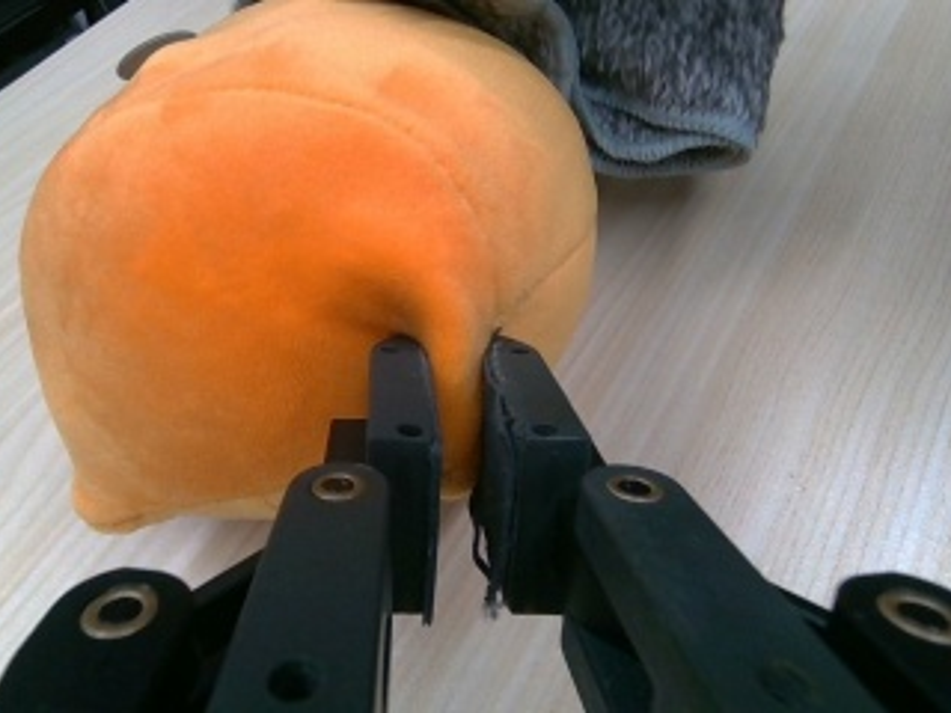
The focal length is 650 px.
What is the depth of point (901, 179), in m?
0.201
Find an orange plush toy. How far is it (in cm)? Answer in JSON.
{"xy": [319, 197], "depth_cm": 9.6}
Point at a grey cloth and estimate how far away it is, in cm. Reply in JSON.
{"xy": [661, 66], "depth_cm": 16.2}
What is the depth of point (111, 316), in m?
0.107
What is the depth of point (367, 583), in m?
0.057
